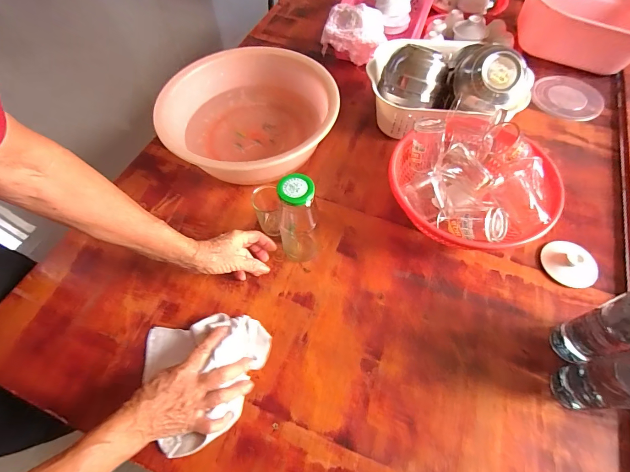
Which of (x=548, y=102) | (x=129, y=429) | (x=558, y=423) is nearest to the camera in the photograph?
(x=129, y=429)

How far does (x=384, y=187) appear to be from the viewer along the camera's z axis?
2.151 ft

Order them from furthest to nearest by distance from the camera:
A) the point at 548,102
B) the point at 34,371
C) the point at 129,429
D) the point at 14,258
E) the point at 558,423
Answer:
the point at 548,102, the point at 14,258, the point at 34,371, the point at 558,423, the point at 129,429

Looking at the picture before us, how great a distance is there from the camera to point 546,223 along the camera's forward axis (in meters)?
0.47

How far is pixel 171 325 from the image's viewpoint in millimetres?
515

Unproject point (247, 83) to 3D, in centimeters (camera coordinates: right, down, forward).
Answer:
(-15.0, -33.6, 74.6)

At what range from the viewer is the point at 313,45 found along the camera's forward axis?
0.89 m

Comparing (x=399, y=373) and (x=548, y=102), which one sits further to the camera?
(x=548, y=102)

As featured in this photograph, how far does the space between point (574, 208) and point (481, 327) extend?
294 millimetres

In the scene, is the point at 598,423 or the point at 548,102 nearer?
the point at 598,423

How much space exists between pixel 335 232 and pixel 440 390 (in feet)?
0.94

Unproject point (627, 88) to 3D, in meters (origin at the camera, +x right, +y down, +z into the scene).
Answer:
(0.692, -0.326, 0.746)

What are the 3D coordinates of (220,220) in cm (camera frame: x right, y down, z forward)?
(-17.3, -2.9, 61.7)

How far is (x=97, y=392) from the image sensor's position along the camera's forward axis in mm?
473

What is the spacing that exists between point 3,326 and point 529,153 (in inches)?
33.96

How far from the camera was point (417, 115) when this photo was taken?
24.58 inches

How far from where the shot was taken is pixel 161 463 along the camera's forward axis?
1.377 ft

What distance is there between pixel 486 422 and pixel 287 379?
0.879ft

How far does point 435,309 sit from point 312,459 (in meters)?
0.27

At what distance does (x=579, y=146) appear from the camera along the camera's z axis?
2.263 ft

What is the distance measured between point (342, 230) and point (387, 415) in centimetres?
29.4

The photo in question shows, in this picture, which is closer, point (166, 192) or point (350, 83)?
point (166, 192)

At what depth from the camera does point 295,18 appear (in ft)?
3.15
